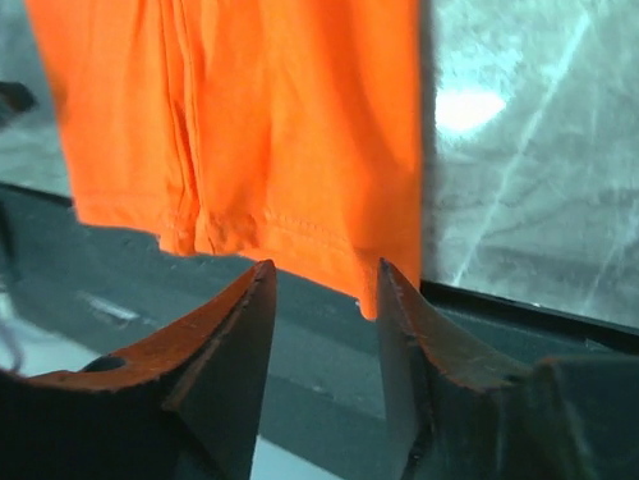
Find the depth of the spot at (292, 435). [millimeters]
266 millimetres
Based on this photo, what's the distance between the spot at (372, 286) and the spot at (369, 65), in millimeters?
71 millimetres
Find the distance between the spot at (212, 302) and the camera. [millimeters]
113 millimetres
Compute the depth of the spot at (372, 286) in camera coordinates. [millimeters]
169 millimetres
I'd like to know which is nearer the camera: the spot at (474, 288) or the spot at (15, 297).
The spot at (474, 288)
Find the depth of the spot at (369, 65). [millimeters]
145 millimetres
